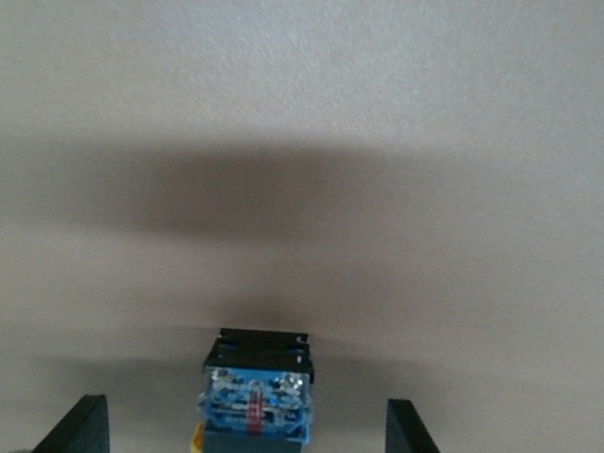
<question>How far from the camera would you say the button at (255, 402) is? A rough figure will do. Answer in a sentence.</question>
<answer>The distance from the camera to the button at (255, 402) comes out to 14 cm.</answer>
<question>How far into the scene is the point at (545, 46), counting from the camera? A rough figure will do. Answer in a sentence.</question>
<answer>The point at (545, 46) has a depth from the camera of 15 cm.</answer>
<question>Let me check the distance from the point at (340, 316) to the button at (255, 402). A rough figure will do. Answer in a sentence.</question>
<answer>Between the point at (340, 316) and the button at (255, 402), the distance is 4 cm.</answer>
<question>From the camera's point of view, which is nearer: the point at (340, 316) or the point at (152, 25)? Answer in a sentence.</question>
<answer>Of the two, the point at (340, 316) and the point at (152, 25), the one nearest the camera is the point at (152, 25).</answer>
<question>How far apart are the point at (545, 46) and the point at (487, 11) in real space, point to point? A rough figure will do. Answer in a sentence.</question>
<answer>Measured in 3D, the distance from the point at (545, 46) to the point at (487, 11) is 2 cm.</answer>
<question>Guess how far the point at (487, 11) is from the lens. A rough figure will do. Answer in a sentence.</question>
<answer>The range from the camera to the point at (487, 11) is 15 cm.</answer>
<question>Report the point-to-point distance between the point at (152, 25) and the point at (219, 339). A rough figure will do. Answer in a sentence.</question>
<answer>The real-world distance between the point at (152, 25) and the point at (219, 339) is approximately 10 cm.</answer>
